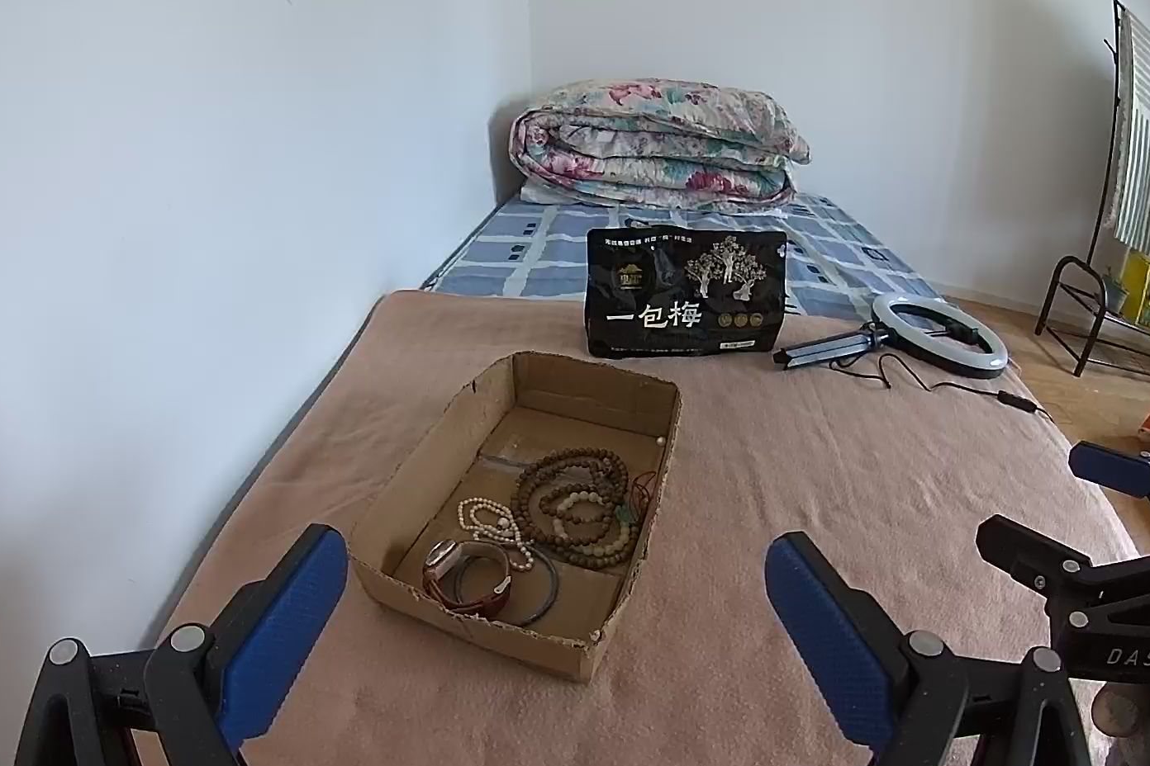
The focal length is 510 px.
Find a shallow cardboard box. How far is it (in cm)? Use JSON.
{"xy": [533, 405], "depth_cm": 49.5}
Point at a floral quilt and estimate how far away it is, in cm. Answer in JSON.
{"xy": [671, 144], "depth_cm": 110.3}
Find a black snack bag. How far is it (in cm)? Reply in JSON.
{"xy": [666, 290], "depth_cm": 55.3}
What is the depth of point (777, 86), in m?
1.343
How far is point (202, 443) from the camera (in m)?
0.364
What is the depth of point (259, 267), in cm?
42.7
